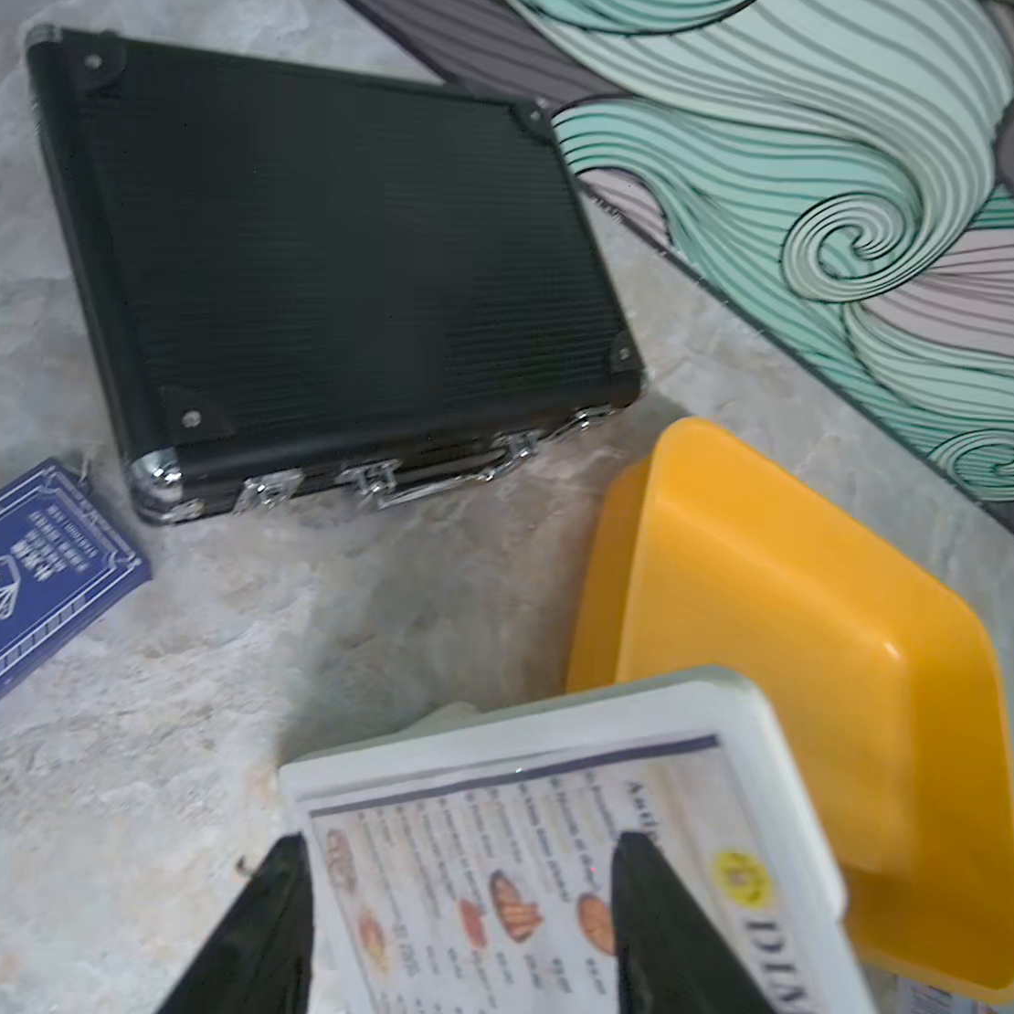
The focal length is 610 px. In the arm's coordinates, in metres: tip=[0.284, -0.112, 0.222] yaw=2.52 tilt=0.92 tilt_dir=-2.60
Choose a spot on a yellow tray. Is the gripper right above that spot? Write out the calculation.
Yellow tray: at (737, 573)
Spot straight below the gripper: (235, 784)
Error right in the image ≈ 0.339 m
Error up in the image ≈ 0.128 m
Image right, in the arm's axes = (cos(yaw), sin(yaw)) = (cos(2.52), sin(2.52)) = (-0.813, 0.582)
Image up, in the arm's axes = (-sin(yaw), cos(yaw)) = (-0.582, -0.813)
Move = error right × image right + error up × image up = 0.339 × (-0.813, 0.582) + 0.128 × (-0.582, -0.813) = (-0.350, 0.093) m
Target = tip + move = (0.284, -0.112) + (-0.350, 0.093) = (-0.066, -0.019) m
Length of the move = √((-0.350)² + 0.093²) = 0.362 m
Lined up (within 0.02 m)? 0.362 ≥ 0.02, so no
